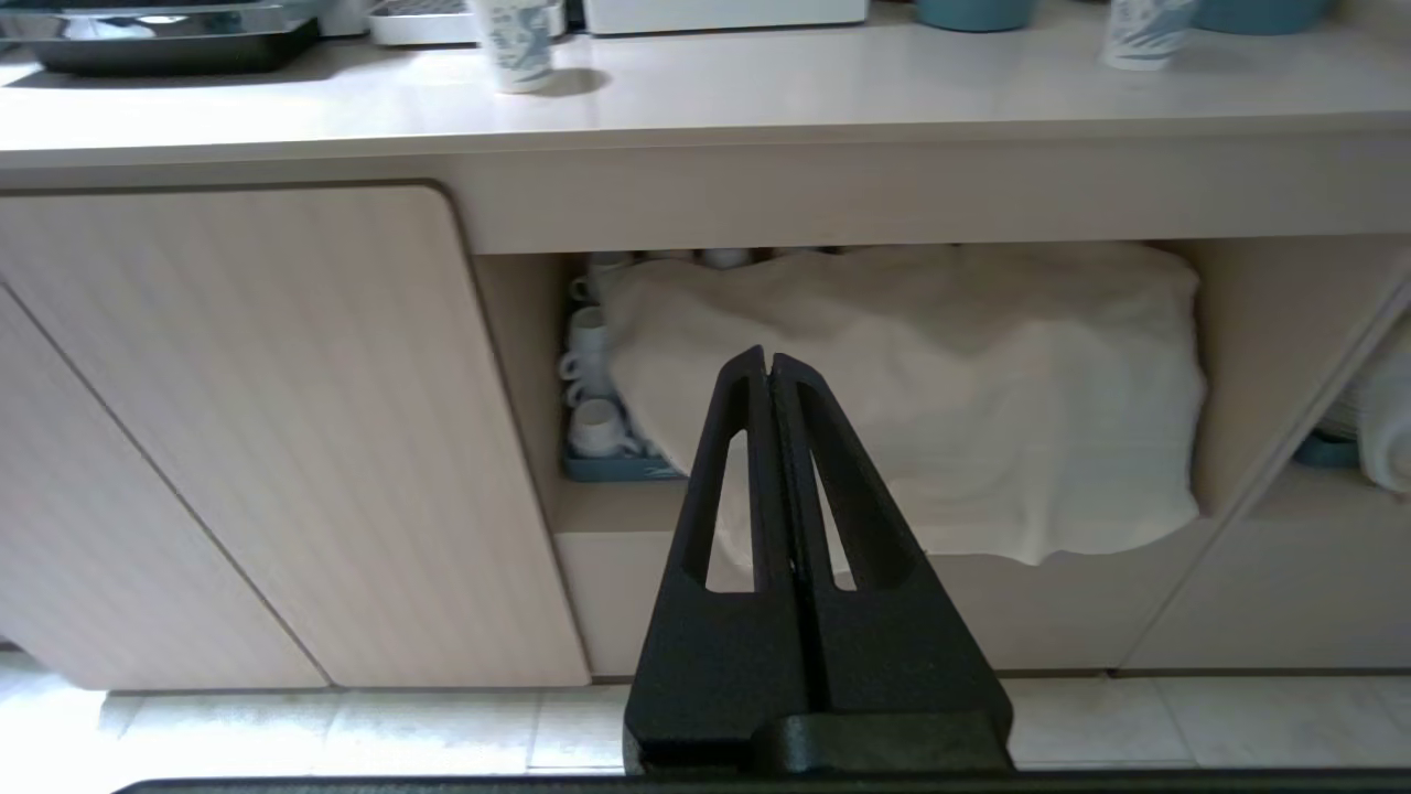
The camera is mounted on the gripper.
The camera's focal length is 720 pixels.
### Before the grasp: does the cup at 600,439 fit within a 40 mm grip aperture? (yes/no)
no

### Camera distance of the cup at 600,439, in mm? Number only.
897

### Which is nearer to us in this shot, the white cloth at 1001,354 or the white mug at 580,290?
white cloth

